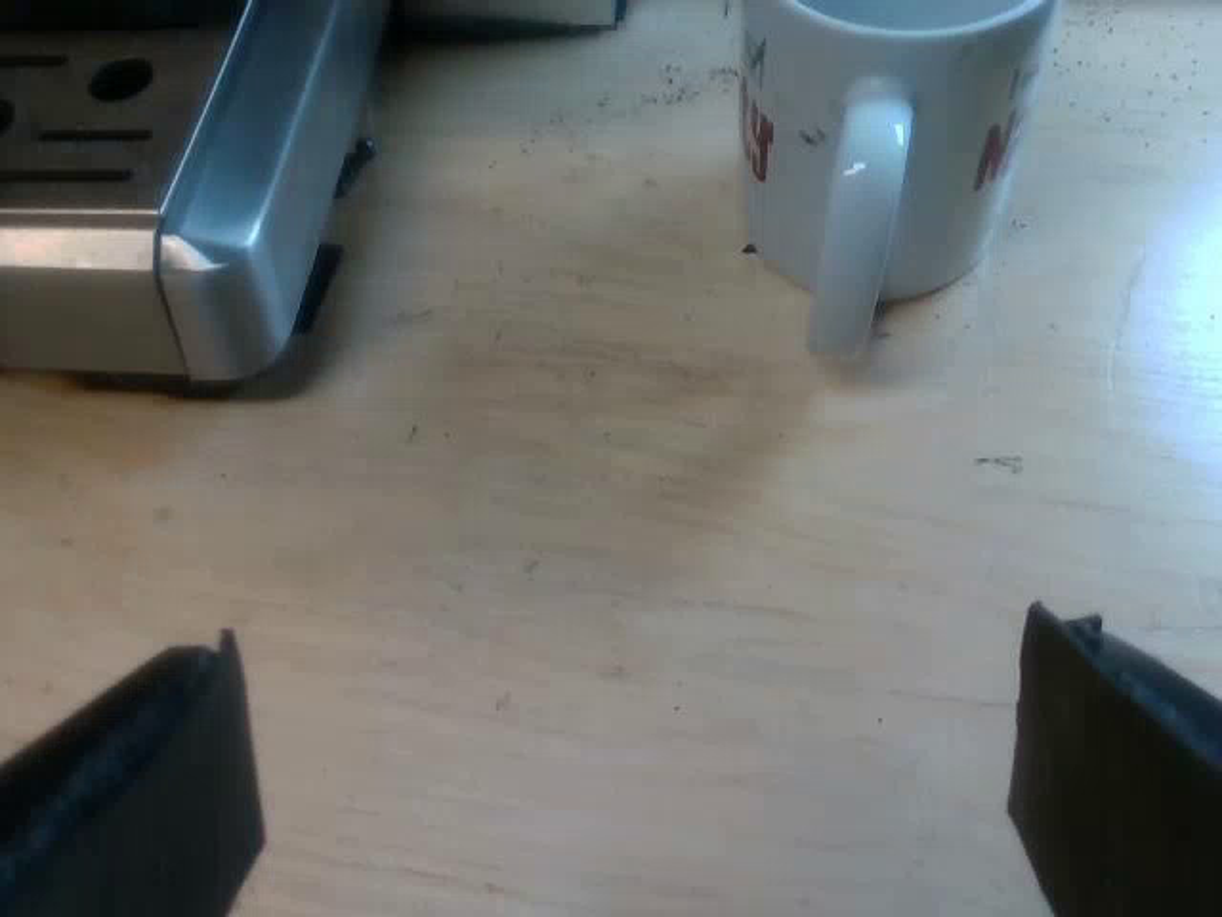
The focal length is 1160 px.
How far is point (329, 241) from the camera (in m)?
0.382
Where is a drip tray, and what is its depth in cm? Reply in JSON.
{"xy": [176, 142], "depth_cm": 32.4}
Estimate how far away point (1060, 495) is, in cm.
31.1
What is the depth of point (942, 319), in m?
0.346
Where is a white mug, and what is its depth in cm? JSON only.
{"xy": [884, 106], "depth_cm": 27.6}
